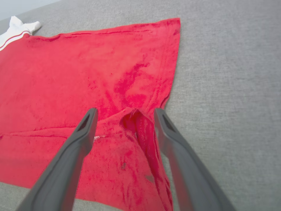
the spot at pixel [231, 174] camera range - 132 mm
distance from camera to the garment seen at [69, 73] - 202 mm
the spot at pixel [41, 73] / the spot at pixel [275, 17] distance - 346 mm
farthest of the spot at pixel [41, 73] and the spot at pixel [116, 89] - the spot at pixel [41, 73]
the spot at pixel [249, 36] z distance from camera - 186 mm
